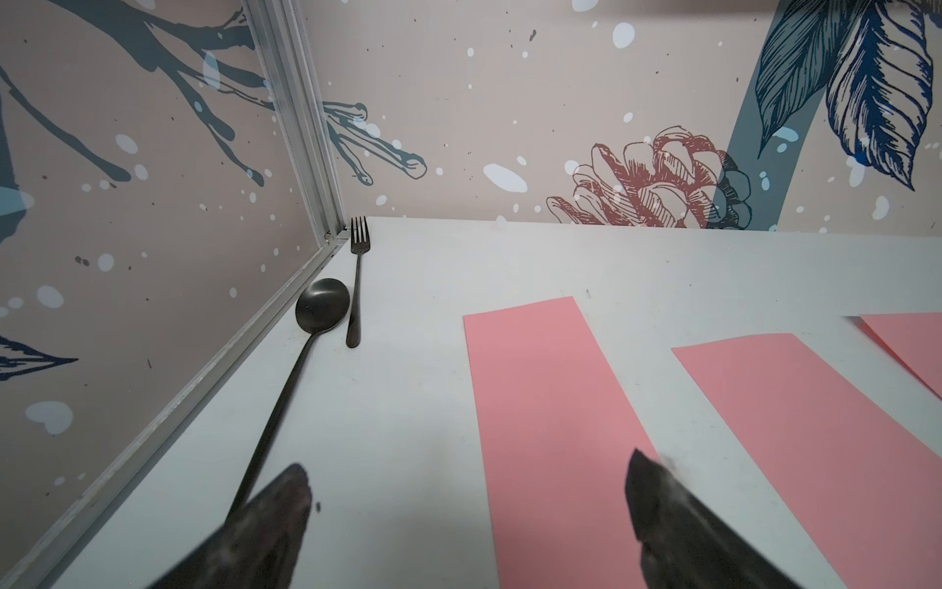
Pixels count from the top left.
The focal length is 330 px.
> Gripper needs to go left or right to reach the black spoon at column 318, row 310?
left
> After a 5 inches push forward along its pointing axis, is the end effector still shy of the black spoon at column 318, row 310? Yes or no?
yes
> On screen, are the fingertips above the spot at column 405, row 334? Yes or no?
no
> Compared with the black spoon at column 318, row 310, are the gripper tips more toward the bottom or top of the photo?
bottom
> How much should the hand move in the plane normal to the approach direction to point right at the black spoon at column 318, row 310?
left by 5.5 inches, down by 2.7 inches
